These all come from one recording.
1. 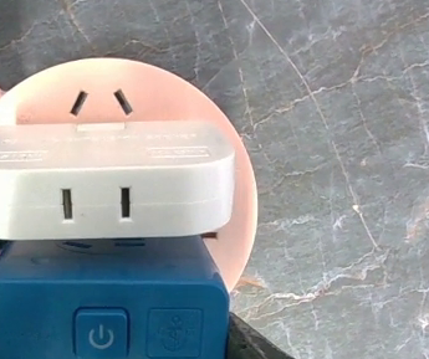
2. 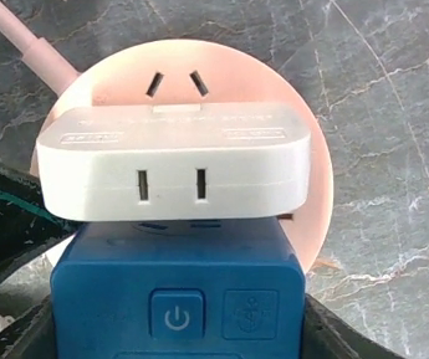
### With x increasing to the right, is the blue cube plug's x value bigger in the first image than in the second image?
No.

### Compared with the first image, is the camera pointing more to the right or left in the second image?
Left.

